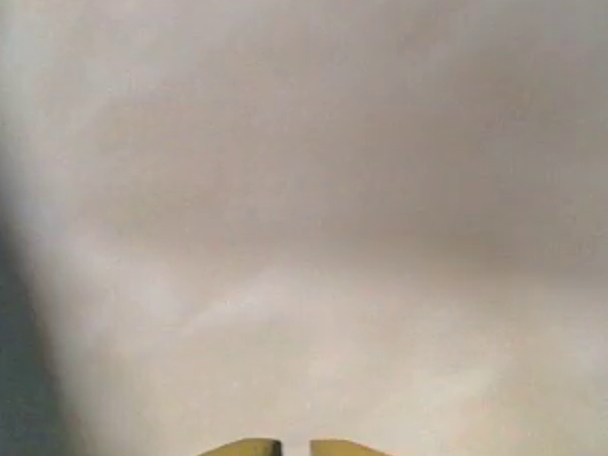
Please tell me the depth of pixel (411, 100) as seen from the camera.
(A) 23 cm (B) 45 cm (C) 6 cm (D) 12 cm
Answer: (D) 12 cm
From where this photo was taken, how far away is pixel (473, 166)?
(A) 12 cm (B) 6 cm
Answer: (A) 12 cm
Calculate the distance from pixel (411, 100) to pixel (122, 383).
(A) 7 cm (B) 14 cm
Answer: (A) 7 cm
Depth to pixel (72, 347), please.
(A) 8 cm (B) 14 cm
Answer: (B) 14 cm
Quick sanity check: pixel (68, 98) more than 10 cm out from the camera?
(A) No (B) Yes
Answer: (B) Yes
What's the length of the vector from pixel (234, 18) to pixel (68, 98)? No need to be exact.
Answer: 3 cm.
